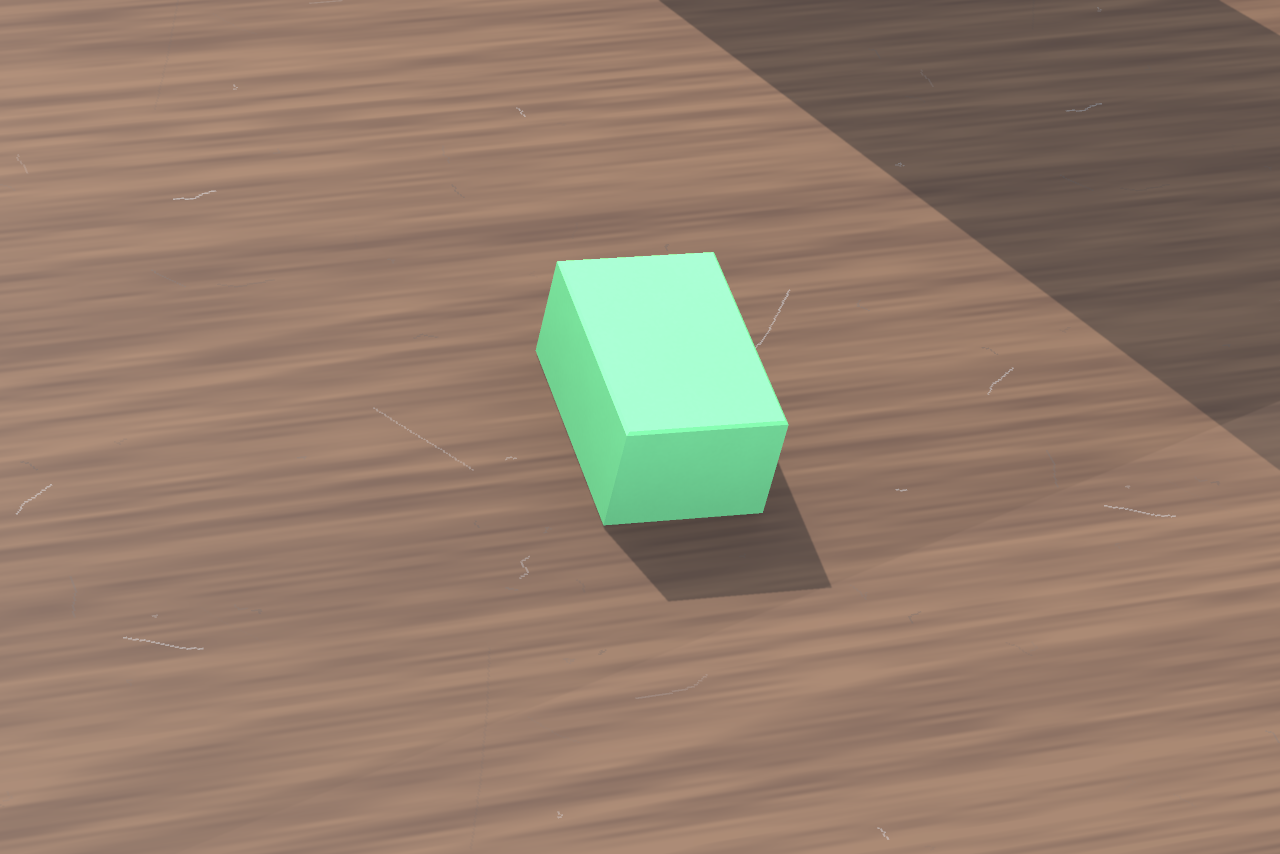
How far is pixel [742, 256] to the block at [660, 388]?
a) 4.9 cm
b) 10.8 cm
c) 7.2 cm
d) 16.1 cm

c) 7.2 cm

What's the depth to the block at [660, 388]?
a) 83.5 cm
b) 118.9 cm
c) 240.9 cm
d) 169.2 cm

a) 83.5 cm

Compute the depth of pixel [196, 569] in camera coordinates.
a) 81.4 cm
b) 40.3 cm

a) 81.4 cm

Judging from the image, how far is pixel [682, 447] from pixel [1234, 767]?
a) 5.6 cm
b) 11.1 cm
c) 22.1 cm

b) 11.1 cm

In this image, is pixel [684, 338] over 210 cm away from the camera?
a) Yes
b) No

b) No

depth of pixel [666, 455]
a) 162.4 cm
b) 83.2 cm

b) 83.2 cm

